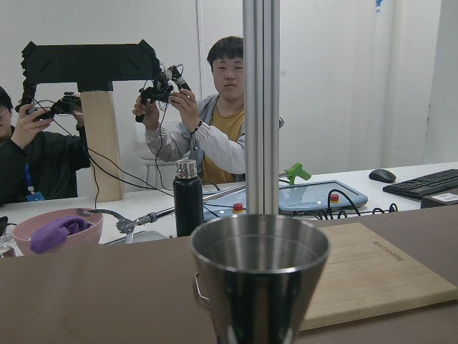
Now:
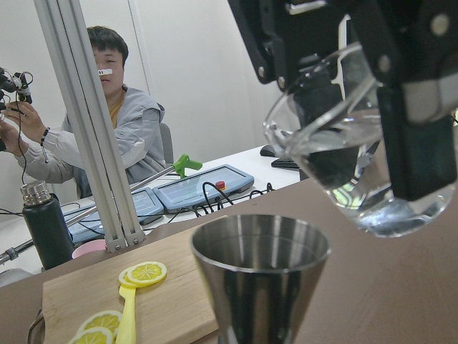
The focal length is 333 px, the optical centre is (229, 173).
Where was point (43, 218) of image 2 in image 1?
[188, 191]
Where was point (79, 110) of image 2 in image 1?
[255, 102]
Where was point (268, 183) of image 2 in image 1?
[393, 204]
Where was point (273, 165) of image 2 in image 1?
[384, 189]
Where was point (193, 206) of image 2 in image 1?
[305, 212]
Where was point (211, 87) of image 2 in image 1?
[315, 105]
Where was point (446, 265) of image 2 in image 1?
out of view
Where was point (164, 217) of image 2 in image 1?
hidden
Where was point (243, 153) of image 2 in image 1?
[350, 173]
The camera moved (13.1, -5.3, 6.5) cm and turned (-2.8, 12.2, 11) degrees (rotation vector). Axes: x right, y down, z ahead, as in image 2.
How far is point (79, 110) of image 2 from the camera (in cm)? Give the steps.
Same point in image 1: (255, 102)
Lens distortion: small
Without the rotation = (255, 102) rotated by (2.8, -12.2, -11) degrees = (168, 87)
Disparity in x = 168 - 79 = 89 px
Pixels from centre = 168 - 229 = -61 px
Depth = (focal length × move right - pixels from centre × move ahead) / disparity = (333 × 13.1 - (-61) × 6.5) / 89 = (4362.3 - (-396.5)) / 89 = 4758.8 / 89 = 53.5 cm
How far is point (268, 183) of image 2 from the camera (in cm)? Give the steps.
Same point in image 1: (393, 204)
Lens distortion: small
Without the rotation = (393, 204) rotated by (2.8, -12.2, -11) degrees = (313, 163)
Disparity in x = 313 - 268 = 45 px
Pixels from centre = 313 - 229 = 84 px
Depth = (focal length × move right - pixels from centre × move ahead) / disparity = (333 × 13.1 - 84 × 6.5) / 45 = (4362.3 - 546) / 45 = 3816.3 / 45 = 84.8 cm
